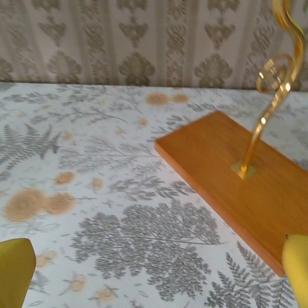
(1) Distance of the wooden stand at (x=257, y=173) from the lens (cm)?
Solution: It's about 30.1 centimeters away.
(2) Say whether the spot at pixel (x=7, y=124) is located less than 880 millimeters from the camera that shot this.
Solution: Yes.
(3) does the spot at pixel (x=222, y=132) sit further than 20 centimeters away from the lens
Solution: Yes.
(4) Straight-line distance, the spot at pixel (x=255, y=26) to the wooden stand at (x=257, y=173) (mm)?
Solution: Straight line: 250 millimeters.
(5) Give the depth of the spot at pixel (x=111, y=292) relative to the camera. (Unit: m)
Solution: I'd say 0.230 meters.
